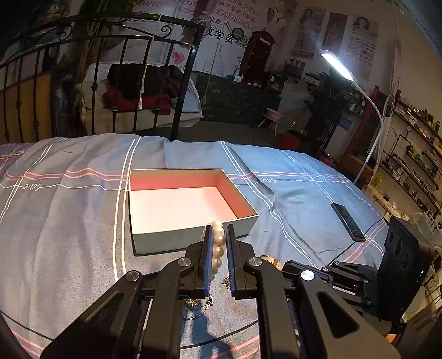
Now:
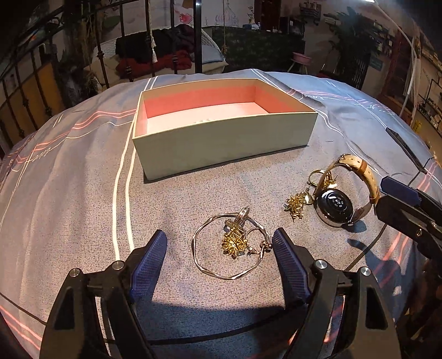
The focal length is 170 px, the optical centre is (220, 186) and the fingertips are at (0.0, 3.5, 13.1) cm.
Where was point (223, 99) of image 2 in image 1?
[193, 183]
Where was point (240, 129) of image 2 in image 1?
[201, 232]
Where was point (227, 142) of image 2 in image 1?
[191, 237]
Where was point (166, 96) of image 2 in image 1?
[149, 177]
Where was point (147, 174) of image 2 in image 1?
[137, 250]
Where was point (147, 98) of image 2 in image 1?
[133, 175]
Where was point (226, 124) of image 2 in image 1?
[192, 230]
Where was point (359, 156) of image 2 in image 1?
[291, 240]
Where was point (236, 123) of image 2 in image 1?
[198, 229]
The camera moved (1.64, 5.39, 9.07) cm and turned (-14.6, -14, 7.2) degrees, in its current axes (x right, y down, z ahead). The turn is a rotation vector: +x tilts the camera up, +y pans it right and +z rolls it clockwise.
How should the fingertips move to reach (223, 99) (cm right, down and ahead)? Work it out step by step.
In image 1: (193, 183)
Lens distortion: too large to triangulate
Estimated depth ≈ 26.2 cm
Right of the camera ≈ 0.4 cm
Down from the camera ≈ -14.7 cm
From the fingertips = (right, down, depth) - fingertips = (0.4, -14.7, 26.2) - (0.0, 3.5, 13.1) = (0.4, -18.2, 13.1) cm
Is that point where the fingertips would close? no
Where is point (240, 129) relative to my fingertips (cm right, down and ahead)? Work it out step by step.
In image 1: (201, 232)
Lens distortion: too large to triangulate
Estimated depth ≈ 14.5 cm
Right of the camera ≈ 1.7 cm
Down from the camera ≈ -5.1 cm
From the fingertips = (right, down, depth) - fingertips = (1.7, -5.1, 14.5) - (0.0, 3.5, 13.1) = (1.7, -8.6, 1.4) cm
Is that point where the fingertips would close? no
